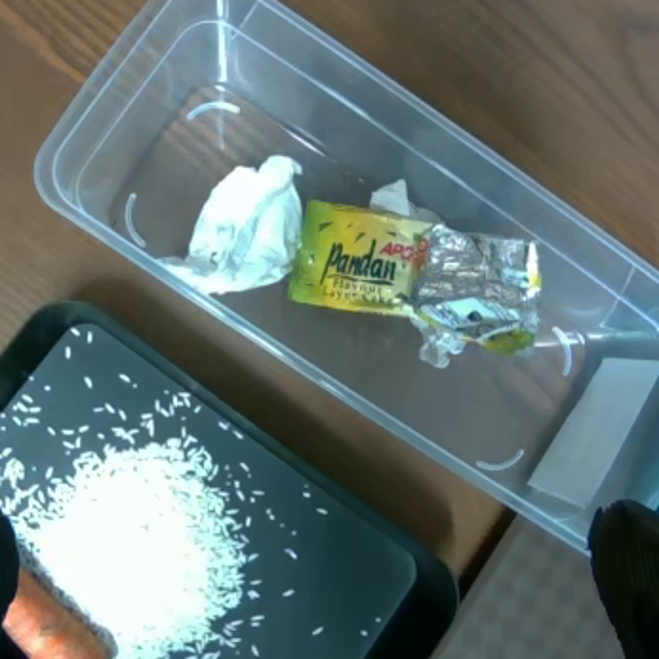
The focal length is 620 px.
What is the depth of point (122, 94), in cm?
28.0
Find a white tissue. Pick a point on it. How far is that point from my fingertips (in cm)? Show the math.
Where the fingertips would meet: at (293, 536), depth ≈ 9.5 cm
White tissue: at (246, 229), depth ≈ 32.6 cm
Ahead = object depth − fingertip depth = 32.6 − 9.5 = 23.1 cm
Right of the fingertips ≈ -2.7 cm
Down from the fingertips ≈ -8.0 cm
Total distance = √(ahead² + right² + down²) = √(23.1² + (-2.7)² + (-8.0)²) = 24.6 cm
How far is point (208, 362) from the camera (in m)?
0.357
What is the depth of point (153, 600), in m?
0.340
